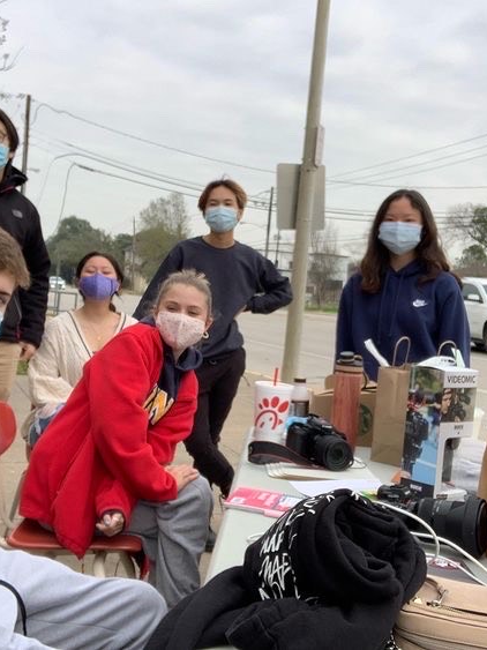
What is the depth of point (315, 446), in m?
2.33
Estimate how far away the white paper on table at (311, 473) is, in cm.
227.0
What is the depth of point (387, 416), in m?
2.42
